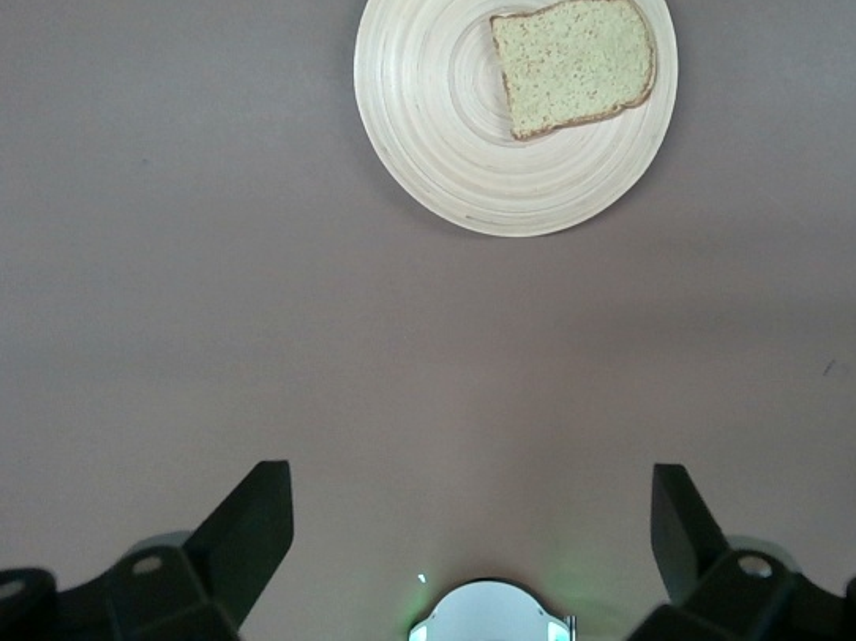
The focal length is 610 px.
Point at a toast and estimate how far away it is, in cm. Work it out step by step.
Pixel: (574, 67)
Edge pixels: (503, 80), (656, 43)
Apparent span = sqrt((656 - 503)**2 + (80 - 43)**2) = 157 px
Actual span ~ 14.7 cm
Distance from the camera = focal length * actual span / apparent span = 610 * 14.7 / 157 = 57.1 cm
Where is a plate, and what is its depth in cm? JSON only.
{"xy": [427, 73], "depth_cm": 59.7}
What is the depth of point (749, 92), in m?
0.611
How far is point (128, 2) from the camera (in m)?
0.593
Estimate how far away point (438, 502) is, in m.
0.697
